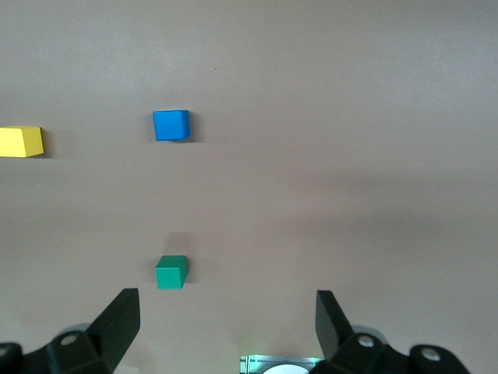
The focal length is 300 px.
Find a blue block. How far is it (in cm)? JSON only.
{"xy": [171, 125], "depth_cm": 50.6}
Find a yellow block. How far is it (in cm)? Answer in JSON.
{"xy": [21, 141], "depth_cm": 51.7}
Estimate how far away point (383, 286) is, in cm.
63.9
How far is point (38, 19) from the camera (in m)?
0.510
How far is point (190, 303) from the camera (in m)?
0.660
